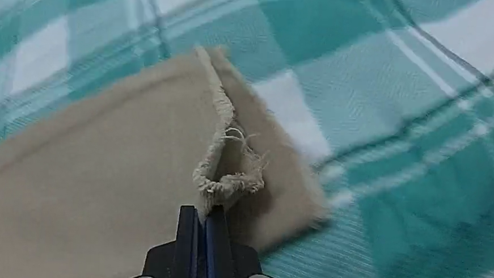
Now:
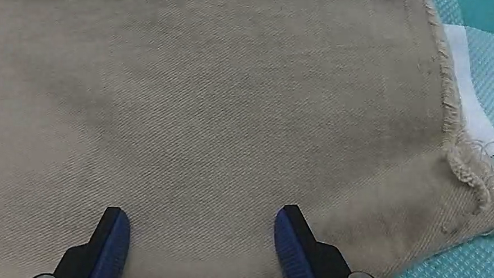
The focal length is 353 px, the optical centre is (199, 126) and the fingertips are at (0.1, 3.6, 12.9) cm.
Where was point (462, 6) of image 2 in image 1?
[291, 52]
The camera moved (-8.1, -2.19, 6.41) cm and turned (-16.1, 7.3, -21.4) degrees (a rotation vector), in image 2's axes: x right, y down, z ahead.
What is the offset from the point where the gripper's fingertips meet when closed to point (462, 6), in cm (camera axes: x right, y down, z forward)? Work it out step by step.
Match in image 1: (291, 52)
Lens distortion: too large to triangulate
Depth by eye ~ 13.5 cm
Right of the camera ~ 13.4 cm
Down from the camera ~ -6.1 cm
From the fingertips = (right, down, depth) - fingertips = (13.4, -6.1, 13.5) - (0.1, 3.6, 12.9) = (13.3, -9.7, 0.6) cm
Between the fingers? no
